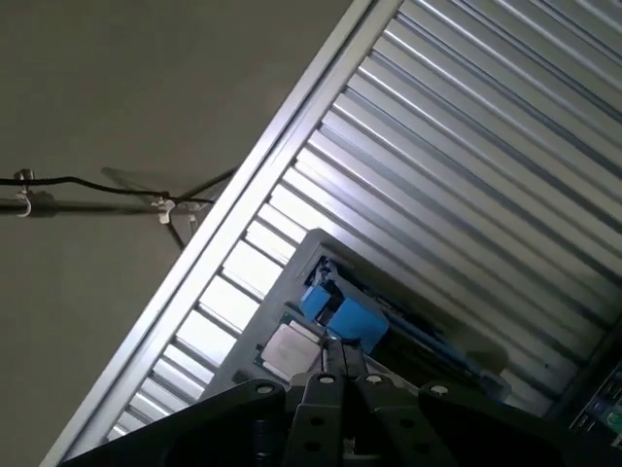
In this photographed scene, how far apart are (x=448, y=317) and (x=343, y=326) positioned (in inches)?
7.59

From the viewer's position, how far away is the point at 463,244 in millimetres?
344

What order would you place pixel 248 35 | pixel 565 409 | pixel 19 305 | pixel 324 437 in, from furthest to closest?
1. pixel 19 305
2. pixel 248 35
3. pixel 565 409
4. pixel 324 437

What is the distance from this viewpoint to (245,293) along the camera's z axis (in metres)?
0.350

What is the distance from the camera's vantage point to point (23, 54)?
1084 millimetres

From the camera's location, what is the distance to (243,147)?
108.8cm

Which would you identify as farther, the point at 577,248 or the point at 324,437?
the point at 577,248

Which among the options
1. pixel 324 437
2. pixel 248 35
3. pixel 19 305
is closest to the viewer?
pixel 324 437

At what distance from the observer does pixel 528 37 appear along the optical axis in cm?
33.7

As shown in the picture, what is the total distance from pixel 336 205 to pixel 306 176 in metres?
0.038

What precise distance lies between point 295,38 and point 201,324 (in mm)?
963

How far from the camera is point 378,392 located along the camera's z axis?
0.100 metres

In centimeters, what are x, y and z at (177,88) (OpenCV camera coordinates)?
(-39.0, -42.4, 108.7)

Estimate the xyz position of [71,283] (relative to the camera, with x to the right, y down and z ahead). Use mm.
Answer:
(-735, 146, 1147)

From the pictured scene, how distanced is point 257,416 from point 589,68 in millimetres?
406

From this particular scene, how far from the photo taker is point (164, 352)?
0.354 m

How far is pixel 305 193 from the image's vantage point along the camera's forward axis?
0.346m

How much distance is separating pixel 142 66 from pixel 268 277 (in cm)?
101.3

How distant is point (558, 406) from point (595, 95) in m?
0.282

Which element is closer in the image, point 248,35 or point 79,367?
point 248,35

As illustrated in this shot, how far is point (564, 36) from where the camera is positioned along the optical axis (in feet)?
1.102

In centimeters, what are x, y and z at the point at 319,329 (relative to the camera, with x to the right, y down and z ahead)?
(0.5, 8.1, 32.8)

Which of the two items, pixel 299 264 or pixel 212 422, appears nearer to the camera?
pixel 212 422
